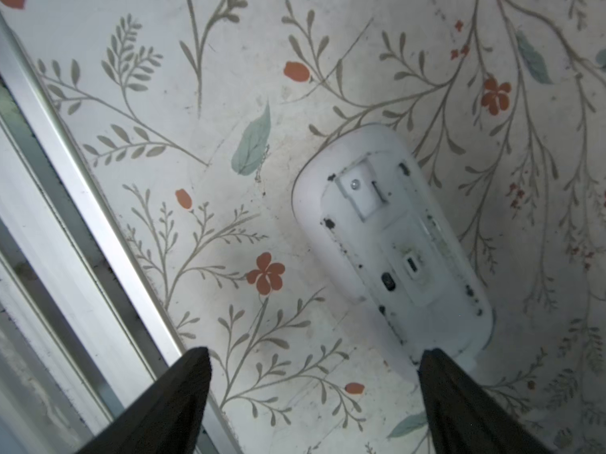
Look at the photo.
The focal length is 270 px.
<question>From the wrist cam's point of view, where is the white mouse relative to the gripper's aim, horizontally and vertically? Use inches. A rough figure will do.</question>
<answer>1 inch to the right / 1 inch up</answer>
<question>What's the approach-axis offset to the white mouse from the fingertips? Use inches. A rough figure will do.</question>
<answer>1 inch</answer>
